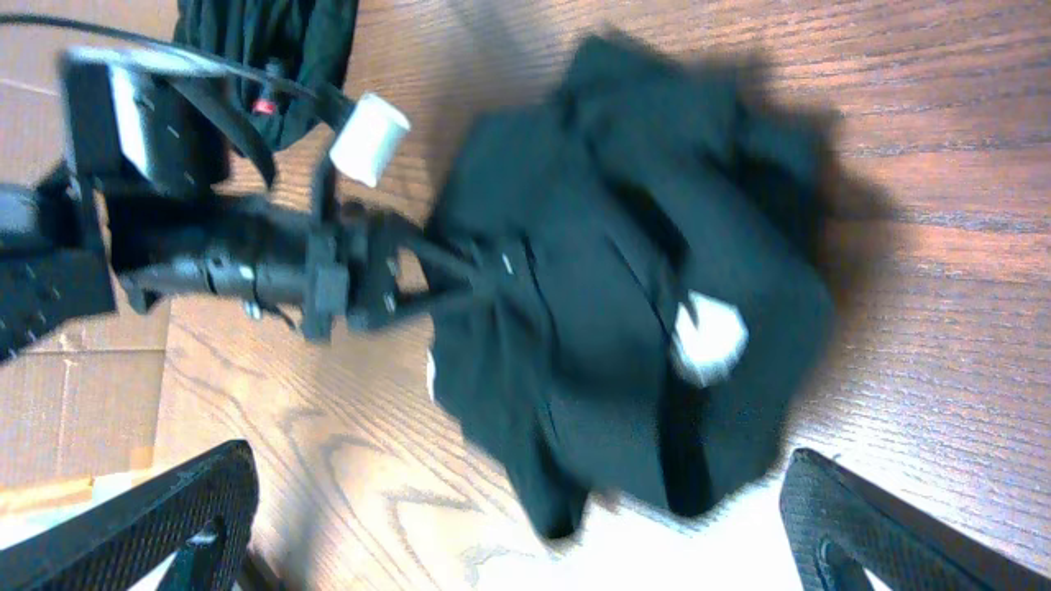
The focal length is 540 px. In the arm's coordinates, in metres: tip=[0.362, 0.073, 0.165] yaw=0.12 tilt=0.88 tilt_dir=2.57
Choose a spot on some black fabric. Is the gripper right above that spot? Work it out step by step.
Black fabric: at (626, 199)
Spot straight below the gripper: (807, 404)
Error right in the picture ≈ -0.056 m
Error up in the picture ≈ 0.087 m
Picture right, in the arm's axes = (cos(yaw), sin(yaw)) = (cos(0.12), sin(0.12)) = (0.993, 0.120)
Picture up, in the arm's axes = (-sin(yaw), cos(yaw)) = (-0.120, 0.993)
Move = error right * picture right + error up * picture up = -0.056 * (0.993, 0.120) + 0.087 * (-0.120, 0.993) = (-0.066, 0.080) m
New position = tip + move = (0.362, 0.073) + (-0.066, 0.080) = (0.296, 0.153) m
Distance to move = sqrt((-0.066)^2 + 0.080^2) = 0.104 m
Lined up (within 0.02 m)? 0.104 >= 0.02, so no
